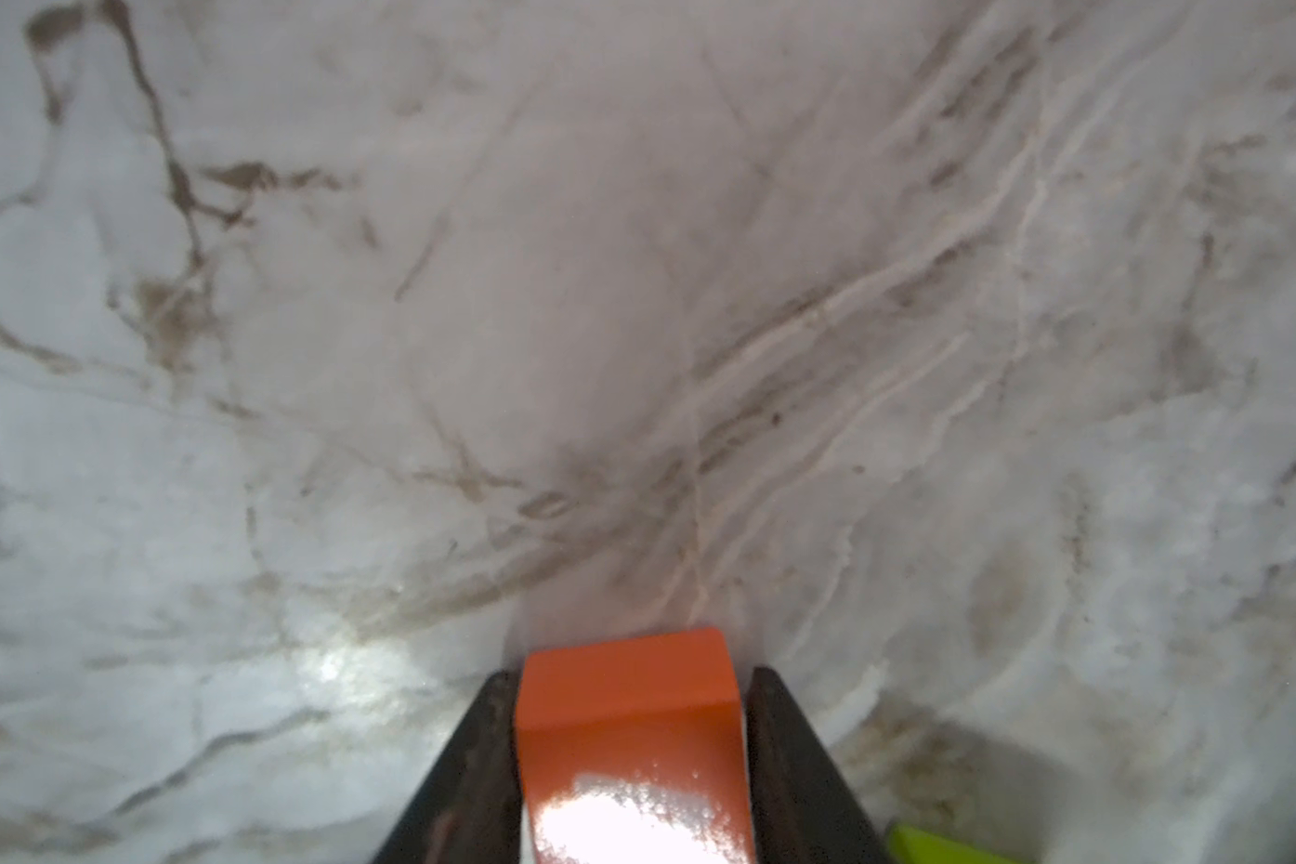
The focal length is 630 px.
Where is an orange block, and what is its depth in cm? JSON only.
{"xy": [627, 714], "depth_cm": 8.1}
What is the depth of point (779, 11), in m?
0.082
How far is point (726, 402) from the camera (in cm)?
9.0
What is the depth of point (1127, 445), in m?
0.093
